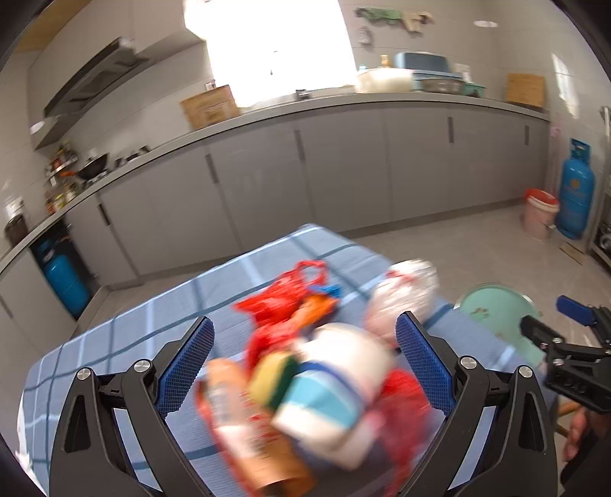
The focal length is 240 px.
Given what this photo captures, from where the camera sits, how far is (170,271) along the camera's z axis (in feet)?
4.38

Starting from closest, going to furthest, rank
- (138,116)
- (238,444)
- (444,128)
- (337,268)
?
(238,444) → (337,268) → (444,128) → (138,116)

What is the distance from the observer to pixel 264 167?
105.4 centimetres

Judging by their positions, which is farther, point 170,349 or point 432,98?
point 432,98

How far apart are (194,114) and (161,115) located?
341 mm

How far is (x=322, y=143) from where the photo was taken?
1.01 meters

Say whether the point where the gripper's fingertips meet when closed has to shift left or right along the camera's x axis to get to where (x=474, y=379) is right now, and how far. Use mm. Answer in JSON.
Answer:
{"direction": "right", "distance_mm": 56}

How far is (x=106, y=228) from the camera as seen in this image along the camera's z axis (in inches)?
43.81

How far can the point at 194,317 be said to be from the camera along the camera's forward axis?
12.96 inches

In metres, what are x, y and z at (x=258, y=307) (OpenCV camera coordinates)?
(-0.052, 0.066, 0.268)

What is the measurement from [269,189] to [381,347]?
1046 millimetres

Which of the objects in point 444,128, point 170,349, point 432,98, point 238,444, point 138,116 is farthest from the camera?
point 138,116

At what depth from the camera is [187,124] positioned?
4.427ft

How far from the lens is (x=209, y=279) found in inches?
15.97

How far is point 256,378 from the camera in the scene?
17.1 centimetres

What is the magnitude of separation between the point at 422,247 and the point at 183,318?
117.0 centimetres

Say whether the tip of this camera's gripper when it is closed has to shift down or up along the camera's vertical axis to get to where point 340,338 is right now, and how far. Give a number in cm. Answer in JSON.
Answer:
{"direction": "down", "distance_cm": 3.1}

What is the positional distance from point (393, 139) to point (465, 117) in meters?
0.50

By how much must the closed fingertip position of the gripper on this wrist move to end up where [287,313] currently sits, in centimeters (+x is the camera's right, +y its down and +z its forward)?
(-1.9, 4.2, 15.1)

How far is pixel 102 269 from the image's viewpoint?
50.08 inches

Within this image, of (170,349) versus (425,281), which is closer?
(170,349)

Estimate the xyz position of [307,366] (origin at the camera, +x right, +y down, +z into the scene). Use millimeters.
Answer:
(3, 85, 159)

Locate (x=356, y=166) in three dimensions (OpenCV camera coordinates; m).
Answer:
(0.264, -0.409, 1.081)

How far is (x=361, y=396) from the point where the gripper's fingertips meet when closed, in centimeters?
7.9

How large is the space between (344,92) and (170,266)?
1614 mm

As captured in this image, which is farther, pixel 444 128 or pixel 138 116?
pixel 138 116

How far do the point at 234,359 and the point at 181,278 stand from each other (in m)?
1.28
